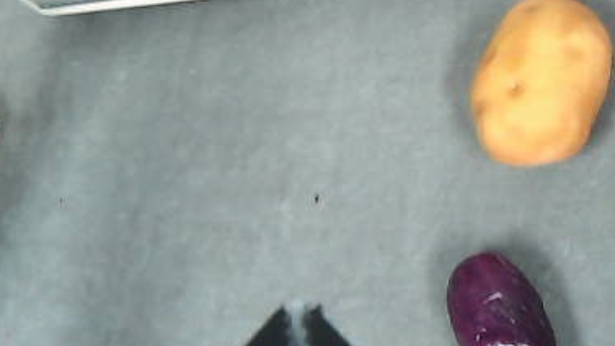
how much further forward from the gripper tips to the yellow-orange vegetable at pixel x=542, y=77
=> approx. 23.5 centimeters
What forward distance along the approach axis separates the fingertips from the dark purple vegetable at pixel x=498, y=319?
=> approx. 18.2 centimeters
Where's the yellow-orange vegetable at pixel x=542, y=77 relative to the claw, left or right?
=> right
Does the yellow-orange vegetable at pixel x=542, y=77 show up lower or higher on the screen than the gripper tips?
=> higher
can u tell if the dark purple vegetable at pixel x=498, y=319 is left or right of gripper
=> right
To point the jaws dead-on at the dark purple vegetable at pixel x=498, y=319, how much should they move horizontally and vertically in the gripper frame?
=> right: 9.2 centimeters and down: 11.2 centimeters
